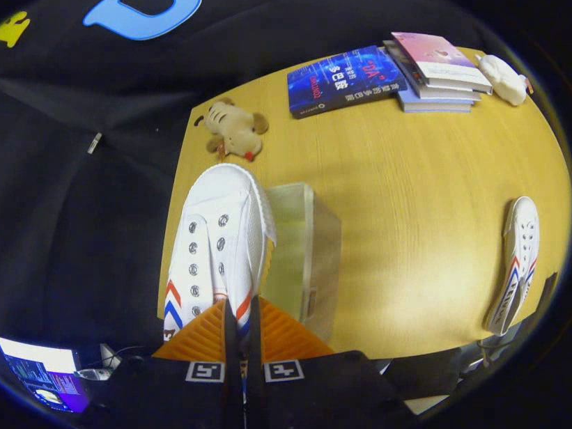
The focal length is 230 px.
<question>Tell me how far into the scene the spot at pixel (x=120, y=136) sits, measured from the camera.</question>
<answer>29.4 inches</answer>
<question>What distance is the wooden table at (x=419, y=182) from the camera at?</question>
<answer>13.4 inches</answer>
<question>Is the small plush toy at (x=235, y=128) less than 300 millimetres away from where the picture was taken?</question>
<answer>no</answer>
